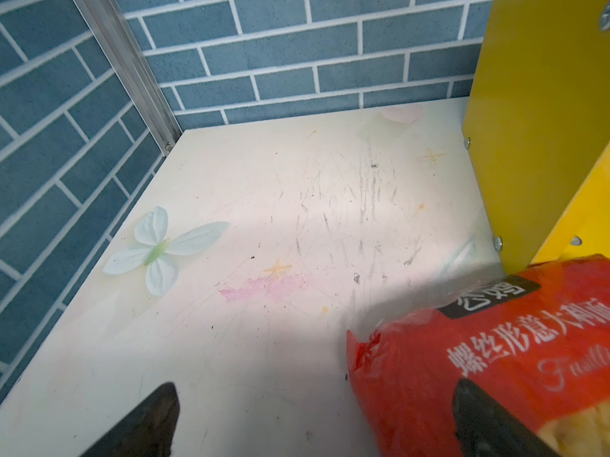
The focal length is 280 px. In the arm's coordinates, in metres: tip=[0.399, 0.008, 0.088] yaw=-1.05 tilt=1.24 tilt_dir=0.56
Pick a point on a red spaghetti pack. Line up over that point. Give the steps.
Red spaghetti pack: at (591, 354)
Spot straight below the gripper: (330, 441)
Error right in the image ≈ 0.106 m
Error up in the image ≈ 0.012 m
Image right, in the arm's axes = (cos(yaw), sin(yaw)) = (cos(-1.05), sin(-1.05)) = (0.498, -0.867)
Image up, in the arm's axes = (-sin(yaw), cos(yaw)) = (0.867, 0.498)
Move = error right · image right + error up · image up = 0.106 · (0.498, -0.867) + 0.012 · (0.867, 0.498) = (0.063, -0.086) m
New position = tip + move = (0.399, 0.008) + (0.063, -0.086) = (0.462, -0.078) m
Distance to move = √(0.063² + (-0.086)²) = 0.107 m
Lined up before the move (within 0.02 m)? 0.107 ≥ 0.02, so no
